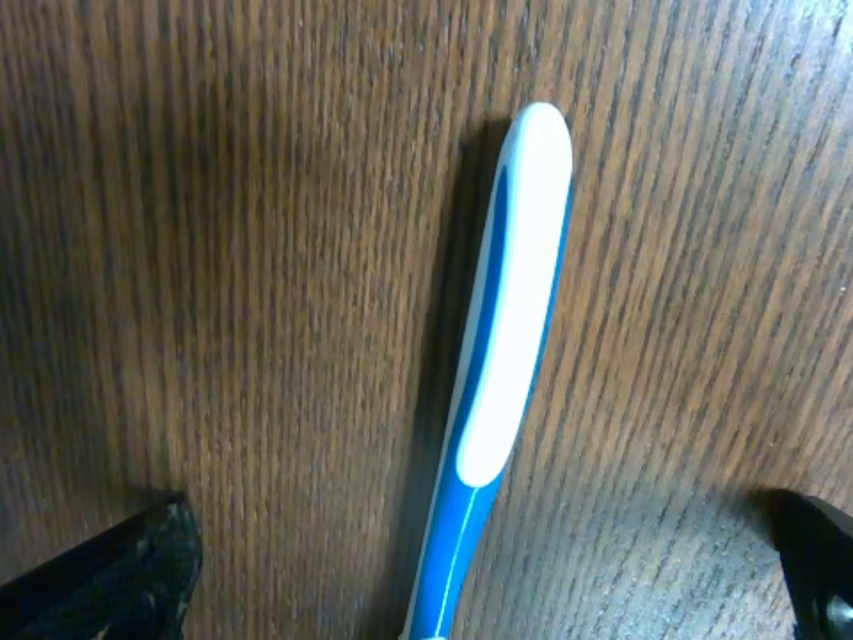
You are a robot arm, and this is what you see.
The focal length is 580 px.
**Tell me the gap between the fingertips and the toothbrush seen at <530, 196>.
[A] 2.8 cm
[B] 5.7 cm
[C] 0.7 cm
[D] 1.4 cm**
B

